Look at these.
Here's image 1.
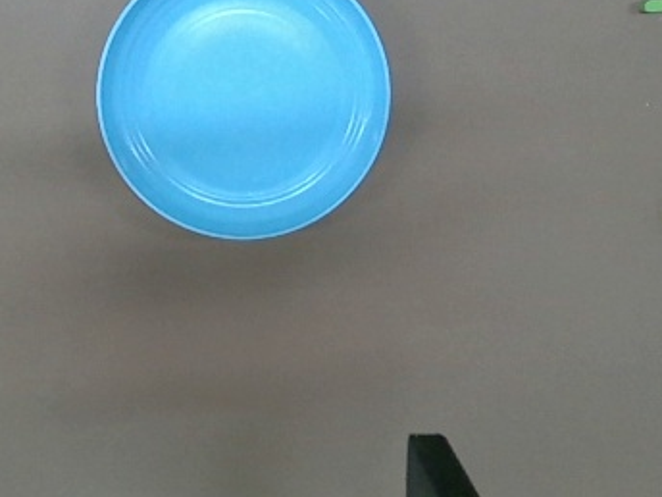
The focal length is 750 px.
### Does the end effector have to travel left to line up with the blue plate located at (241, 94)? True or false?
False.

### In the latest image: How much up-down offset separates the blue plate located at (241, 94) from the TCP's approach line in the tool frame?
8.1 cm up.

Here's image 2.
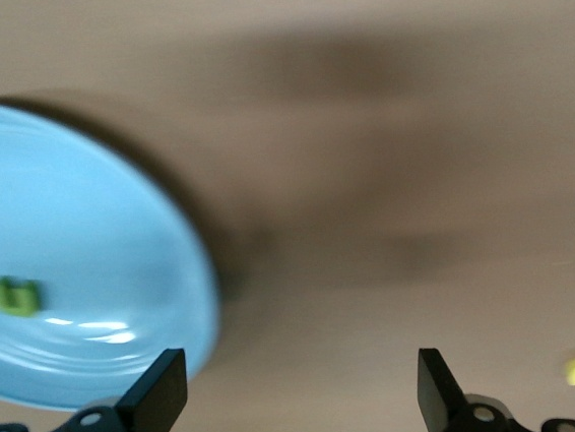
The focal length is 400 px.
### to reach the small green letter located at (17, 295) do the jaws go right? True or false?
False.

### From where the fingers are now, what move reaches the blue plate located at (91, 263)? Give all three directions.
12.2 cm to the left; 2.6 cm up; 5.7 cm forward.

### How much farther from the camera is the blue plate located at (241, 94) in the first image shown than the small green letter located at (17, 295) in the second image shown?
29.5 cm.

